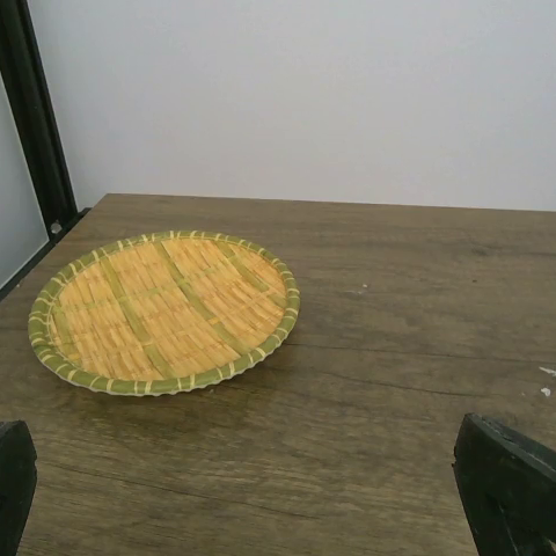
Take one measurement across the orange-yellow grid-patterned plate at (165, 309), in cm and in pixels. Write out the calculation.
True span ≈ 17.3 cm
Edge pixels: (28, 329), (299, 297)
Span in pixels = sqrt((299 - 28)^2 + (329 - 297)^2) = 273 px
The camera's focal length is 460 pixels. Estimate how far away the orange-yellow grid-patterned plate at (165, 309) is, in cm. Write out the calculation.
Distance = focal length * true span / span in pixels = 460 * 17.3 / 273 = 29.2 cm
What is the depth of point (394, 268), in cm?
37.2
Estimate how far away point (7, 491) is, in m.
0.084
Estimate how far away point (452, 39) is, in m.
0.383
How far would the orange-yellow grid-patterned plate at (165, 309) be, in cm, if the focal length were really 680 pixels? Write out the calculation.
Distance = focal length * true span / span in pixels = 680 * 17.3 / 273 = 43.1 cm
